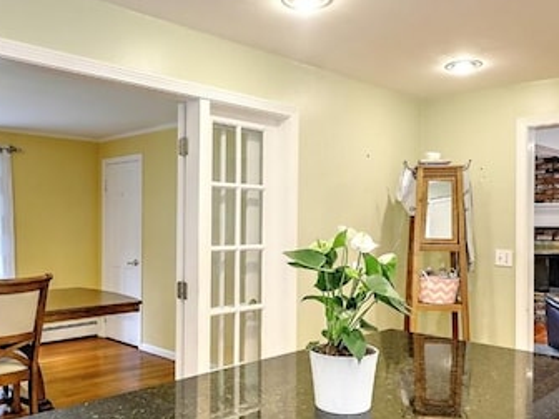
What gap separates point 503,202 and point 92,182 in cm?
460

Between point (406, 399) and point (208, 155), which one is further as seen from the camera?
point (208, 155)

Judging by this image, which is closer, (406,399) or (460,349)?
(406,399)

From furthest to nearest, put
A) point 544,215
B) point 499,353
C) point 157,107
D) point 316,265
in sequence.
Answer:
point 544,215 → point 157,107 → point 499,353 → point 316,265

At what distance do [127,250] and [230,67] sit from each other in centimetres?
370

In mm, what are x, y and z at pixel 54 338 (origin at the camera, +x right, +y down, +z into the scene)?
(-2429, 1391, 6026)

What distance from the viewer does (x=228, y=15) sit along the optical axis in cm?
252

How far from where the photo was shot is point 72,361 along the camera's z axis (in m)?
5.32

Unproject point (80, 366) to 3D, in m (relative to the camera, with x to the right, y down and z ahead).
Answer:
(-1.83, 1.45, 5.15)

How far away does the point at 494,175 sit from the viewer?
3751mm

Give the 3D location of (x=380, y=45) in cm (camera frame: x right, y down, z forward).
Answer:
(51, -83, 291)

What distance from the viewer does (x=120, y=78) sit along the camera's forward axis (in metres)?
2.43

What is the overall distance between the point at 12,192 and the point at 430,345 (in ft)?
16.4

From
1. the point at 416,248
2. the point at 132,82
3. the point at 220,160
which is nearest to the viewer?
the point at 132,82

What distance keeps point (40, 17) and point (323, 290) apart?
1631mm

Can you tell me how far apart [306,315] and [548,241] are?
5.73 m

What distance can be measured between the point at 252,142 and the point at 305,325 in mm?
1095

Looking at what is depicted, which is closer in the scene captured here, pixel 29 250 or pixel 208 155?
pixel 208 155

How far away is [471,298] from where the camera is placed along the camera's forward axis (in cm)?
385

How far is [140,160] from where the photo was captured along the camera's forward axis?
594 cm

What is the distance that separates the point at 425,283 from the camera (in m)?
3.58

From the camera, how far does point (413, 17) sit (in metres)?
2.52

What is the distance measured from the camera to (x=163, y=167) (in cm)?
564
